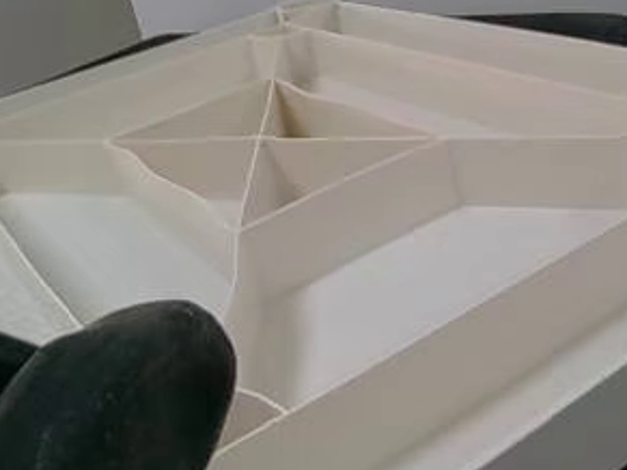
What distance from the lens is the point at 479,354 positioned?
0.731 feet

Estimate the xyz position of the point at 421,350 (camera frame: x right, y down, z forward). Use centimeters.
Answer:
(2.7, 2.8, 21.2)

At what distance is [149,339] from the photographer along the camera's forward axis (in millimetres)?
86

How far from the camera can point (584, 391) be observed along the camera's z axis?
19.0 centimetres

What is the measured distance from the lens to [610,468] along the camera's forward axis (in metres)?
0.200

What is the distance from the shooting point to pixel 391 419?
21.4 cm

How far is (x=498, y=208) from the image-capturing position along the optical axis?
0.337 metres

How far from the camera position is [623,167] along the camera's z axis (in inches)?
12.15

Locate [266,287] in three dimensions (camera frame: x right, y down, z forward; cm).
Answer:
(-1.6, 1.8, 30.5)

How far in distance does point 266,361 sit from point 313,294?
0.039 metres

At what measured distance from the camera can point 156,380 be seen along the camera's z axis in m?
0.083

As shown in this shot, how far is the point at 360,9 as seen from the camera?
1.906ft

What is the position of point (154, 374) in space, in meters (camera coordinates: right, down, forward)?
(-0.015, 0.013, 0.083)
